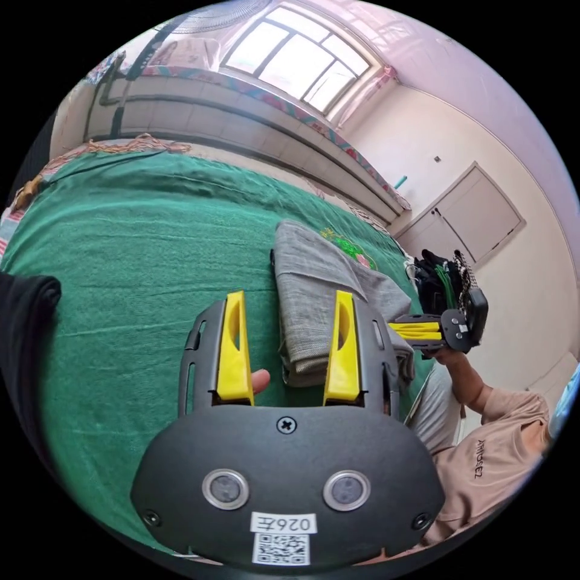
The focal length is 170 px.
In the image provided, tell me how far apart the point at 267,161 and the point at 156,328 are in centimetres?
177.3

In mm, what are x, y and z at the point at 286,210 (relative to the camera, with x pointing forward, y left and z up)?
(595, 18, 320)

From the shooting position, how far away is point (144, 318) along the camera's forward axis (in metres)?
0.195

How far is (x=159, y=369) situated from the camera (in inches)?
6.98

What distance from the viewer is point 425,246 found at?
260.9 cm

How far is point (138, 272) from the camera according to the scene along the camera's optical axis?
0.717 feet

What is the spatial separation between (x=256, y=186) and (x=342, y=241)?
1.366ft

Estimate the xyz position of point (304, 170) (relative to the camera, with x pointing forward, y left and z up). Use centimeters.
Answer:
(158.4, -14.6, 137.6)

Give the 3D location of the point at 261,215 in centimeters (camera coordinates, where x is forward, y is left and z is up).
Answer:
(49.8, 9.5, 25.0)

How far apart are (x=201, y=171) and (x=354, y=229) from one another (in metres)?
0.794

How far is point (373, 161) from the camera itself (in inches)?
119.06

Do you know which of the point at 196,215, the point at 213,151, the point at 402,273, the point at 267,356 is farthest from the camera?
the point at 402,273

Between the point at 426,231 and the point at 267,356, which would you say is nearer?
the point at 267,356

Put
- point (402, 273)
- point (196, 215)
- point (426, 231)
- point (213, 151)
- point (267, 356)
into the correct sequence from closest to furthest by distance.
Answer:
point (267, 356) < point (196, 215) < point (213, 151) < point (402, 273) < point (426, 231)

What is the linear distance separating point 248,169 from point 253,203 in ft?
0.850

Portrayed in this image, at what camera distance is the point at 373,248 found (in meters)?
0.935

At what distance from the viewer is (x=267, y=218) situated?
0.505 meters

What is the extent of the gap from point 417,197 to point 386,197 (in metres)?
1.022

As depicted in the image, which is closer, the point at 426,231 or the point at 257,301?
the point at 257,301

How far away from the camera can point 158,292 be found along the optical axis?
226mm

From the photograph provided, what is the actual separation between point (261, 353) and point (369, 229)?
1101mm

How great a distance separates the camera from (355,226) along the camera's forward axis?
2.978 feet

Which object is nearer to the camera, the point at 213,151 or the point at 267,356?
the point at 267,356
